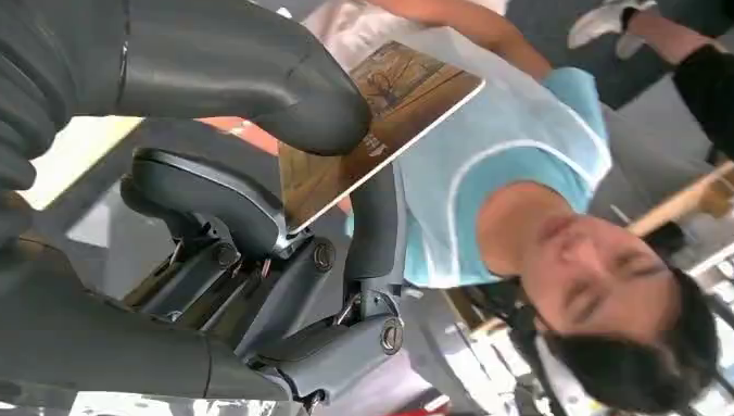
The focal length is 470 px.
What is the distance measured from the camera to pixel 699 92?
185.5cm

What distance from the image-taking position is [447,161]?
71.5 centimetres

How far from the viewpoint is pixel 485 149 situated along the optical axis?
27.40 inches

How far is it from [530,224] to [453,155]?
0.17m

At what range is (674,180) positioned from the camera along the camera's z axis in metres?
2.45

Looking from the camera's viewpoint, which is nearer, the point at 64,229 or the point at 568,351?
the point at 568,351

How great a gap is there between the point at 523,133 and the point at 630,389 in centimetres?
37.1

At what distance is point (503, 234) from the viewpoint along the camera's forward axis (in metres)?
0.65

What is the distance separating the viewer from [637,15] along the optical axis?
7.120 feet

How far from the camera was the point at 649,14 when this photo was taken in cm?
212.3

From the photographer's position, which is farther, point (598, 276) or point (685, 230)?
point (685, 230)

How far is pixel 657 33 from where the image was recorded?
6.719 feet

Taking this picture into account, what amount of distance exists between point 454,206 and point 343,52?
355mm

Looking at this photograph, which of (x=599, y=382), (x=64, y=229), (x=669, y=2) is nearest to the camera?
(x=599, y=382)

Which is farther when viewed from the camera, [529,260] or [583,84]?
[583,84]

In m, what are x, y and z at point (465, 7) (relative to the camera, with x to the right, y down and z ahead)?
(0.169, -0.347, 0.828)

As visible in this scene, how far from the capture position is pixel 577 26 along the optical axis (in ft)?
7.24

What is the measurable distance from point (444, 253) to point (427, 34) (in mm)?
384

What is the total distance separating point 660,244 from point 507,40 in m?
2.20

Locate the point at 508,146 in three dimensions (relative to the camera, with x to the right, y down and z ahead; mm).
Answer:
(205, -89, 689)

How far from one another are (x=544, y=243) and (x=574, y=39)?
2047 millimetres

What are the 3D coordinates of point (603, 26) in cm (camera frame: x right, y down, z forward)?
(109.4, -84.0, 222.0)

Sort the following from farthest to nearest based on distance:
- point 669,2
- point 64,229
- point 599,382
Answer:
1. point 669,2
2. point 64,229
3. point 599,382
